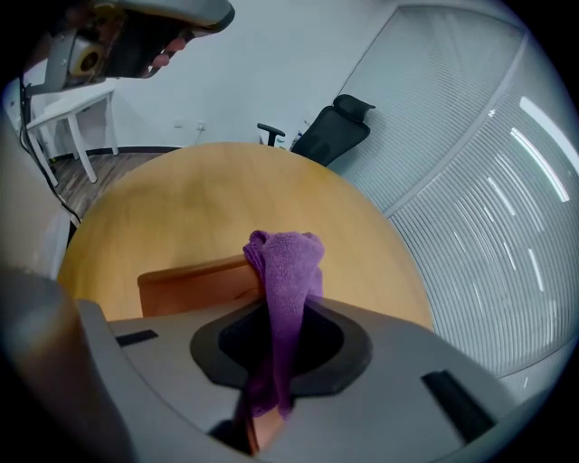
proximity winner point 295,203 vs point 205,141:
point 295,203
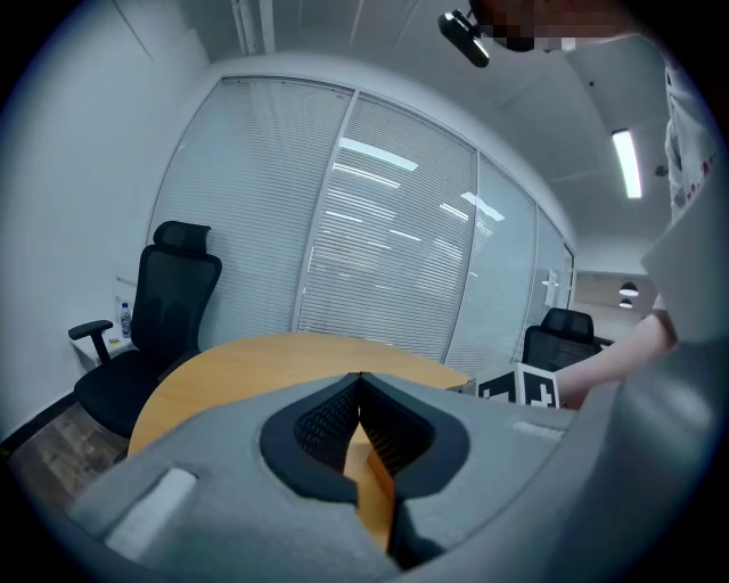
proximity winner point 244,386 vs point 418,371:
point 244,386
